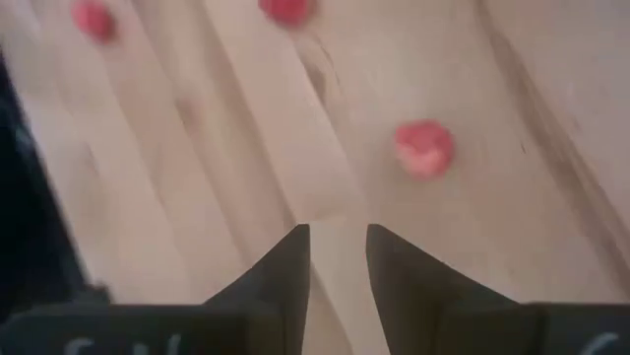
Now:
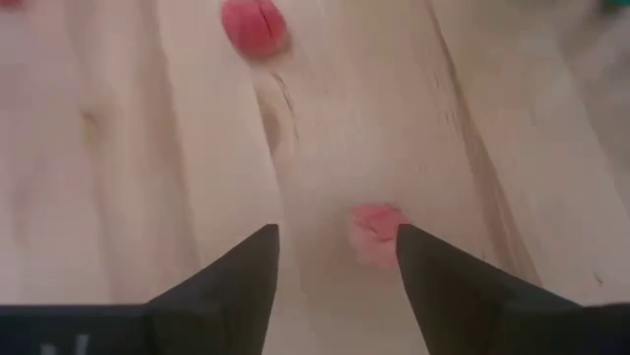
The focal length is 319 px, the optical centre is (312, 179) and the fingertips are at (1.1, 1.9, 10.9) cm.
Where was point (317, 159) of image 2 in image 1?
[359, 97]
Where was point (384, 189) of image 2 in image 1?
[421, 109]
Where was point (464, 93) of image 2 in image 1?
[484, 2]
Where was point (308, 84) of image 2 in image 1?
[340, 36]
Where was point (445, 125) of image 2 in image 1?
[469, 37]
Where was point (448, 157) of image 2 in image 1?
[475, 65]
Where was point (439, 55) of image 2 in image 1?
out of view
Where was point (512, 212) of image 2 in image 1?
[545, 99]
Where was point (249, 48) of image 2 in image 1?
[283, 17]
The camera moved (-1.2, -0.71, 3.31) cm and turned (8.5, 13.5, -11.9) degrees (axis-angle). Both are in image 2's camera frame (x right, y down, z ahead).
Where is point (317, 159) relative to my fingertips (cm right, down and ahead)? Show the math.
Match in image 1: (359, 97)
Lens distortion: small
Without the rotation = (359, 97) rotated by (-8.5, -13.5, 11.9) degrees = (294, 150)
Parallax in x = 294 - 317 = -23 px
Pixels from centre = 294 - 312 = -18 px
Depth = (focal length × move right - pixels from centre × move ahead) / parallax = (319 × (-1.2) - (-18) × 3.31) / (-23) = (-382.8 - (-59.58)) / (-23) = -323.22 / (-23) = 14.1 cm
Right of the camera = (x - centre x) × depth / focal length = (317 - 312) × 14.1 / 319 = 0.2 cm
Down from the camera = (y - centre y) × depth / focal length = (159 - 179) × 14.1 / 319 = -0.9 cm
From the fingertips = (right, down, depth) - fingertips = (0.2, -0.9, 14.1) - (1.1, 1.9, 10.9) = (-0.9, -2.8, 3.2) cm
Between the fingers? no
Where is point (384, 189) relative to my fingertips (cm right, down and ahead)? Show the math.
Match in image 1: (421, 109)
Lens distortion: small
Without the rotation = (421, 109) rotated by (-8.5, -13.5, 11.9) degrees = (348, 174)
Parallax in x = 348 - 384 = -36 px
Pixels from centre = 348 - 312 = 36 px
Depth = (focal length × move right - pixels from centre × move ahead) / parallax = (319 × (-1.2) - 36 × 3.31) / (-36) = (-382.8 - 119.16) / (-36) = -501.96 / (-36) = 13.9 cm
Right of the camera = (x - centre x) × depth / focal length = (384 - 312) × 13.9 / 319 = 3.1 cm
Down from the camera = (y - centre y) × depth / focal length = (189 - 179) × 13.9 / 319 = 0.4 cm
From the fingertips = (right, down, depth) - fingertips = (3.1, 0.4, 13.9) - (1.1, 1.9, 10.9) = (2.0, -1.5, 3.0) cm
Between the fingers? no
